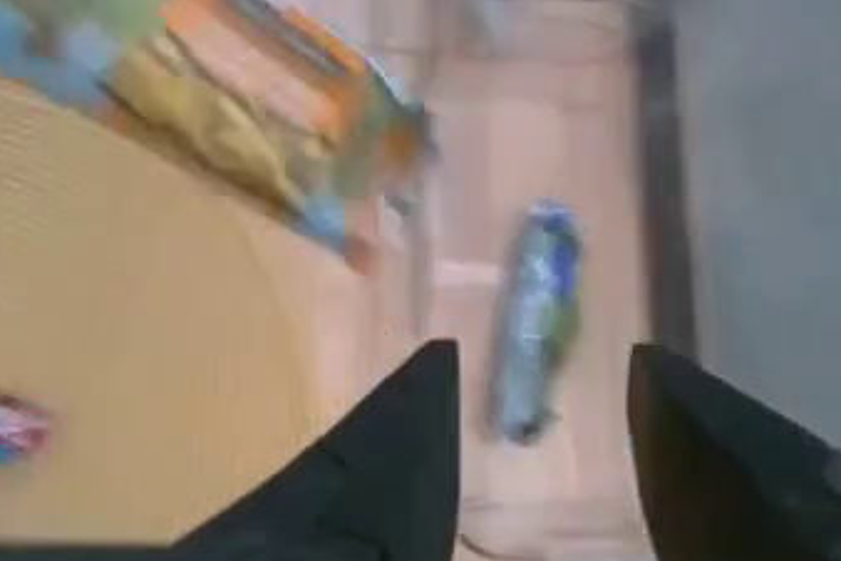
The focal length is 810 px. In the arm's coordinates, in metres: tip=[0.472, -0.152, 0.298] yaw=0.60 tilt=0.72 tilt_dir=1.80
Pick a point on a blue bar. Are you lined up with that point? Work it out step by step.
Blue bar: at (534, 316)
Spot straight below the gripper: (294, 460)
Error right in the picture ≈ 0.111 m
Error up in the picture ≈ 0.071 m
Picture right, in the arm's axes = (cos(yaw), sin(yaw)) = (cos(0.60), sin(0.60)) = (0.825, 0.565)
Picture up, in the arm's axes = (-sin(yaw), cos(yaw)) = (-0.565, 0.825)
Move = error right · picture right + error up · picture up = 0.111 · (0.825, 0.565) + 0.071 · (-0.565, 0.825) = (0.051, 0.121) m
Target = tip + move = (0.472, -0.152) + (0.051, 0.121) = (0.523, -0.031) m
Length of the move = √(0.051² + 0.121²) = 0.131 m
Lined up (within 0.02 m)? 0.131 ≥ 0.02, so no
